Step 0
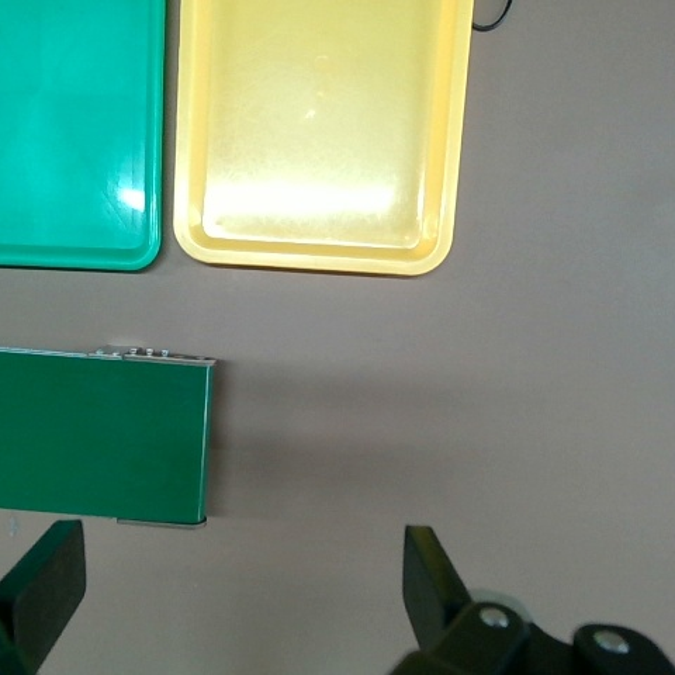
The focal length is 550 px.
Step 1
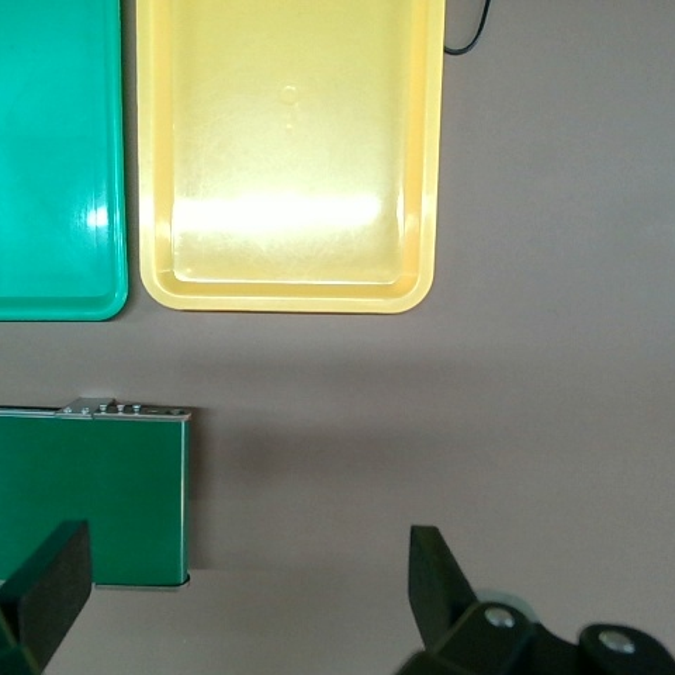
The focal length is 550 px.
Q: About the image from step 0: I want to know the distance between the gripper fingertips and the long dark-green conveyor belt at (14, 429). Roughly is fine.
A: 41 cm
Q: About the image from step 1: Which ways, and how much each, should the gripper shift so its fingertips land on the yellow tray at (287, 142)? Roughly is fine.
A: 1 cm right / 20 cm up / 36 cm forward
